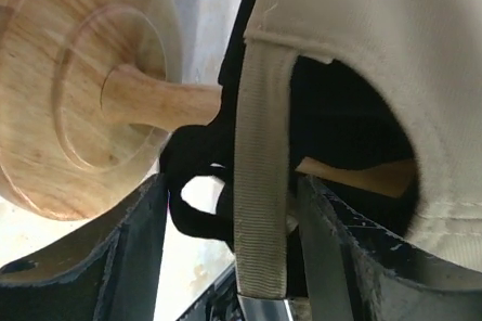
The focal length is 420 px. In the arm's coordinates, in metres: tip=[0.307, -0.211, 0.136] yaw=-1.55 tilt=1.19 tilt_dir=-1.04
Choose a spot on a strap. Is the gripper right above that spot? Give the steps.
Strap: pixel (266, 65)
Going straight down, the gripper lands at: (233, 186)
Offset right in the picture: about 0.003 m
Offset up in the picture: about 0.044 m
Picture right, in the arm's axes = (cos(yaw), sin(yaw)) = (cos(-1.55), sin(-1.55)) = (0.021, -1.000)
Picture up, in the arm's axes = (-sin(yaw), cos(yaw)) = (1.000, 0.021)
Move = offset right * picture right + offset up * picture up = 0.003 * (0.021, -1.000) + 0.044 * (1.000, 0.021) = (0.044, -0.002) m
Target = tip + move = (0.307, -0.211) + (0.044, -0.002) = (0.351, -0.213) m
Distance to move = sqrt(0.044^2 + (-0.002)^2) = 0.044 m
Lined up (within 0.02 m)? 0.044 >= 0.02, so no
